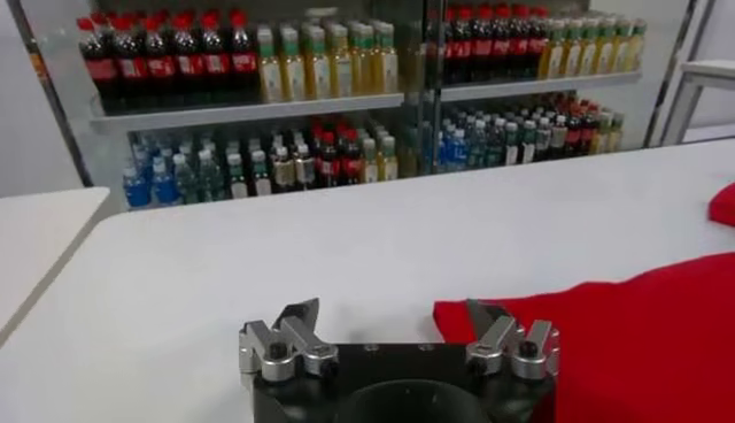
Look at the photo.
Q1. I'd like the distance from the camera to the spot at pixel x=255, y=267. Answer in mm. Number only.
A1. 305

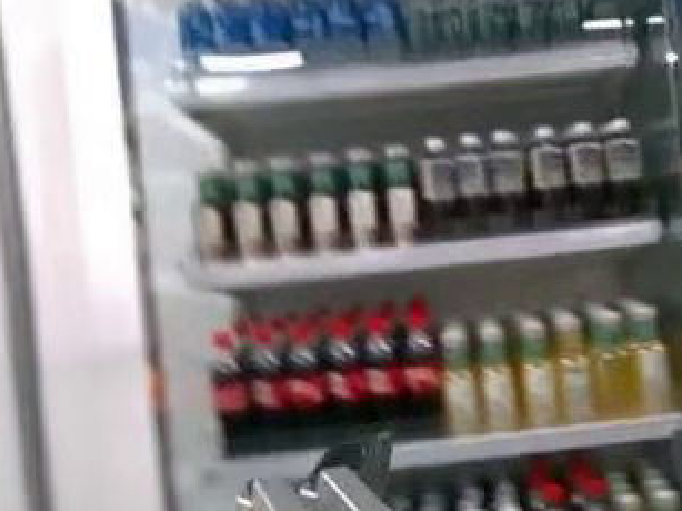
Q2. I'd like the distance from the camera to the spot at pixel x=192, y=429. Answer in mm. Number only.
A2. 1378

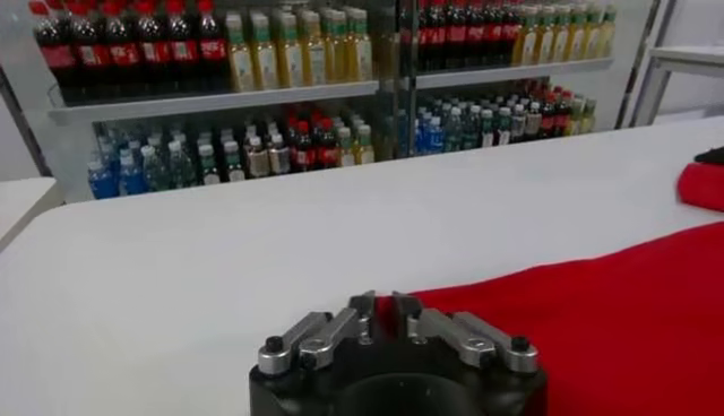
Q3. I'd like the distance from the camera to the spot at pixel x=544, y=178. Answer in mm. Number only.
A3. 377

